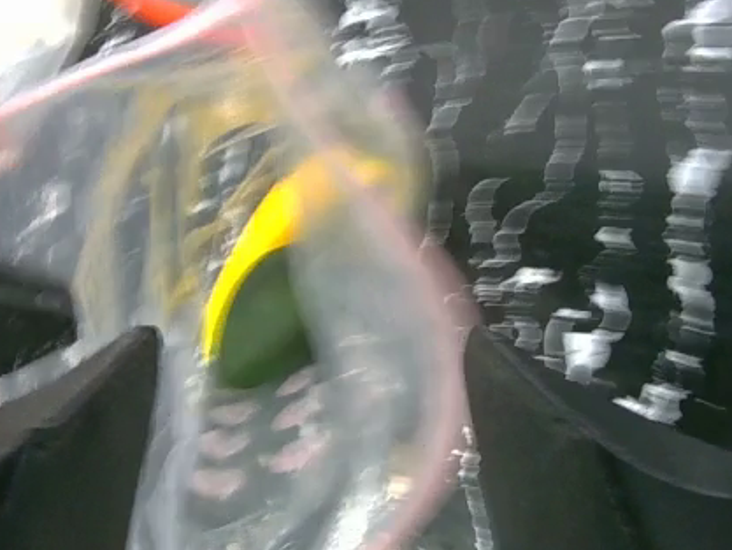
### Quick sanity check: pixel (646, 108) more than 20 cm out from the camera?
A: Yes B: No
A

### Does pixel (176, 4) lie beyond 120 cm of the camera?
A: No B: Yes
A

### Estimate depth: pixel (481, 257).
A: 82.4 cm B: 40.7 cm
B

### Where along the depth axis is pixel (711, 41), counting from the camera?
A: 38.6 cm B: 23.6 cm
A

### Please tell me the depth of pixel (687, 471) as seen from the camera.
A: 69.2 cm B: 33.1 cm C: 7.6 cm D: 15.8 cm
C

